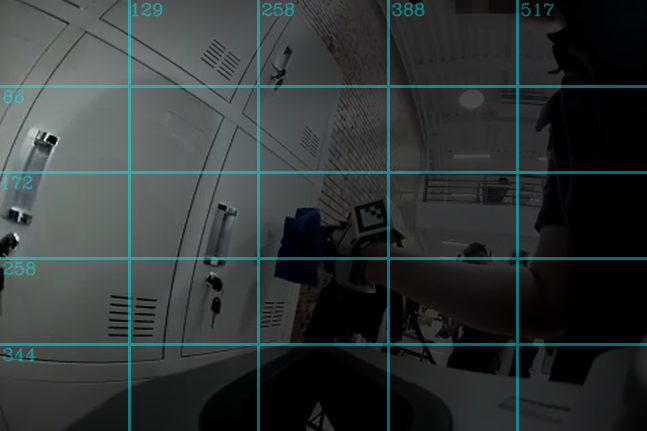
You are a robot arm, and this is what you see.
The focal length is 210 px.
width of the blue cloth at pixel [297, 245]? 8.1 centimetres
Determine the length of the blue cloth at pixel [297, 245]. 15.5 centimetres
